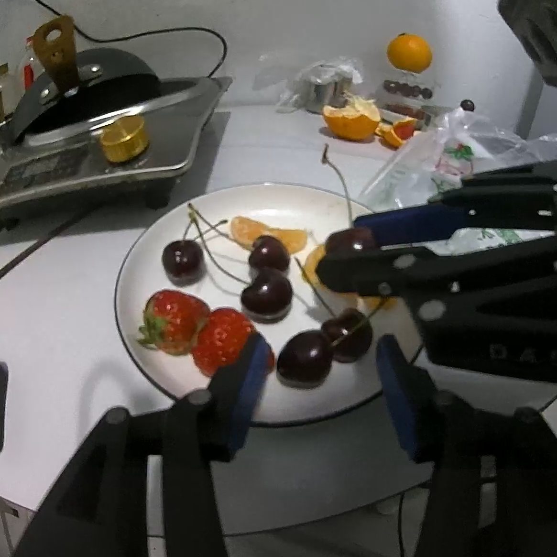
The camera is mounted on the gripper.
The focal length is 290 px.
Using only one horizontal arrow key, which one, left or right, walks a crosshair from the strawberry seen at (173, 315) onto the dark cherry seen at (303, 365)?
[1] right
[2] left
[1] right
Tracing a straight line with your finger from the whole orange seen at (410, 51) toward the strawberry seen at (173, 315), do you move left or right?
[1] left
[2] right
[1] left
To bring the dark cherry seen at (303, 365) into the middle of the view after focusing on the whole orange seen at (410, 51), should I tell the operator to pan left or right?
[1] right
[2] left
[2] left
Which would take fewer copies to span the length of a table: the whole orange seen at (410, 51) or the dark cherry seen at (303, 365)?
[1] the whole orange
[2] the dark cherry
[1] the whole orange
